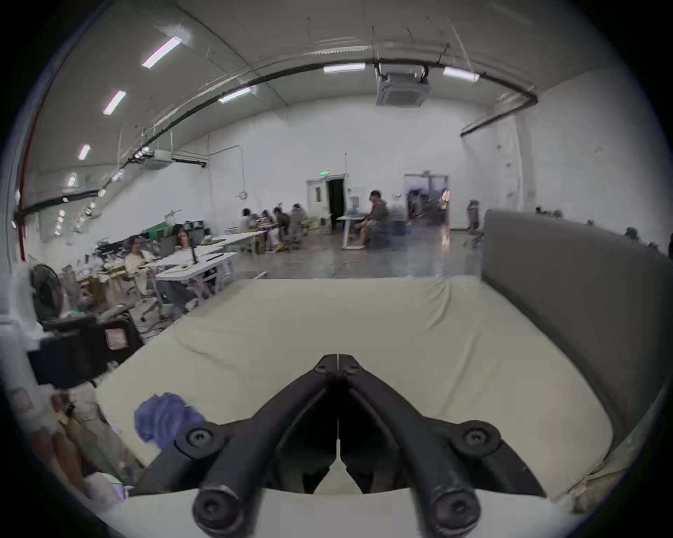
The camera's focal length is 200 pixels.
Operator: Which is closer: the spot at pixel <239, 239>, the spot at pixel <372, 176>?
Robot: The spot at pixel <239, 239>.
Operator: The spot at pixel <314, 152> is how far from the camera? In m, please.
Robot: 6.41 m.
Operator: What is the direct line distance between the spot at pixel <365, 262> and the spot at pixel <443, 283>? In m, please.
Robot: 2.45 m.
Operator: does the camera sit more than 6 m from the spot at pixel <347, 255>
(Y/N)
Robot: N.
